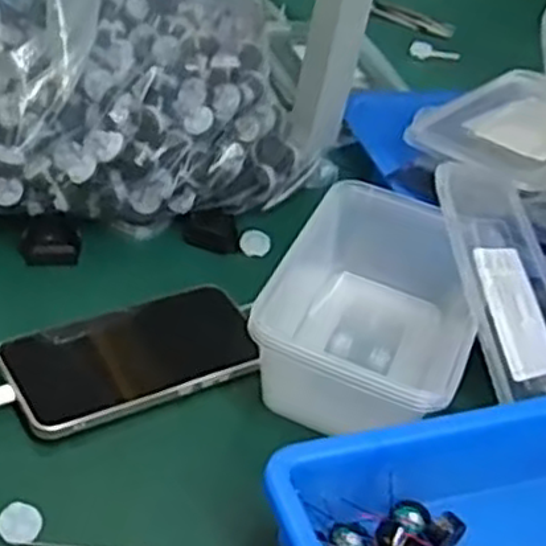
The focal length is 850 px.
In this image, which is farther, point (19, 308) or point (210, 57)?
point (210, 57)

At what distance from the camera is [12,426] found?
1.490 ft

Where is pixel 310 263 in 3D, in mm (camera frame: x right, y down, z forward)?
(23, -5, 552)

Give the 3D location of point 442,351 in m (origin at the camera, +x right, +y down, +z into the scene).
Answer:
(0.106, 0.050, 0.551)

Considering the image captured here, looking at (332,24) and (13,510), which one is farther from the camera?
(332,24)

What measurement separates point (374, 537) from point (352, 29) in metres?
0.41

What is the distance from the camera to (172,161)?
58.9cm

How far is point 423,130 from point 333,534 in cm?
39.0

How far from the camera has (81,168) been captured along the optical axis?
1.849 feet

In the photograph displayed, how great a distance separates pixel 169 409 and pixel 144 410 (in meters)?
0.01

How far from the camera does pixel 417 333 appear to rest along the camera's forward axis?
0.56 metres

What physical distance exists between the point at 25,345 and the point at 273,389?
0.15 m

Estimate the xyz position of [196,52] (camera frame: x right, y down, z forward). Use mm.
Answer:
(-56, -159, 626)

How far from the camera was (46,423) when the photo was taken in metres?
0.45

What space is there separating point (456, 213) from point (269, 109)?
22.0cm

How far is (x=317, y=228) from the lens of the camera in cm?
54.2

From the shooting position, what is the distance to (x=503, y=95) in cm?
78.0

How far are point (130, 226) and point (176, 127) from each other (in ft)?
0.26

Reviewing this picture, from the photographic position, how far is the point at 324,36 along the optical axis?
26.86 inches

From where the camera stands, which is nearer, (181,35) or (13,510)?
(13,510)

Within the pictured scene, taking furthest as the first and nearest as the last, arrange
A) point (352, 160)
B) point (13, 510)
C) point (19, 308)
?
1. point (352, 160)
2. point (19, 308)
3. point (13, 510)

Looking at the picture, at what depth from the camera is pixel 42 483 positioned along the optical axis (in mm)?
443

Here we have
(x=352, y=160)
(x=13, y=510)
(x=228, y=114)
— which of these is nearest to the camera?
(x=13, y=510)
